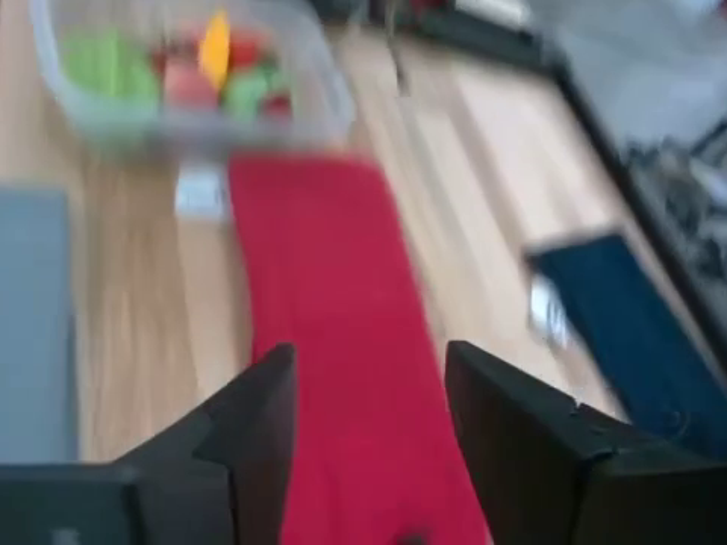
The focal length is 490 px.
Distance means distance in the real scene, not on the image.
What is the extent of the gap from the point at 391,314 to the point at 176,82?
17.8 centimetres

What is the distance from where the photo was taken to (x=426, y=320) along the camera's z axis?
32.4cm

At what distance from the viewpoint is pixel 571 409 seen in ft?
0.243

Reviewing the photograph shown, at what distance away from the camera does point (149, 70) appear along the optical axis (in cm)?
25.6

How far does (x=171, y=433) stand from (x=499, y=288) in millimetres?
339

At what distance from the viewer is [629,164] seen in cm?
57.1

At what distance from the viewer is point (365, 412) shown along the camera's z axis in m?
0.257

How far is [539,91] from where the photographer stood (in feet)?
1.976

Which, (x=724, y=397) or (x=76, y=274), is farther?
(x=724, y=397)

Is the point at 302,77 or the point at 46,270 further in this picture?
the point at 302,77

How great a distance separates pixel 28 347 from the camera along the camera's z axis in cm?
18.8

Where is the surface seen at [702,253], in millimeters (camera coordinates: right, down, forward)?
(1911, -107, 2916)

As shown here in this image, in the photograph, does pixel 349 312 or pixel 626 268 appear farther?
pixel 626 268

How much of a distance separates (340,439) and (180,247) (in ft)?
0.427

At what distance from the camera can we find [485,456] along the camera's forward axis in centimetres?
8.7

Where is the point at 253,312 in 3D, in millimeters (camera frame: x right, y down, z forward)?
(-56, 20, 248)

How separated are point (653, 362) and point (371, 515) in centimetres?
30.2

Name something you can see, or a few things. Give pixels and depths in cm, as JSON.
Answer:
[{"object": "tupperware", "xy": [196, 68], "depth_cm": 26.6}]
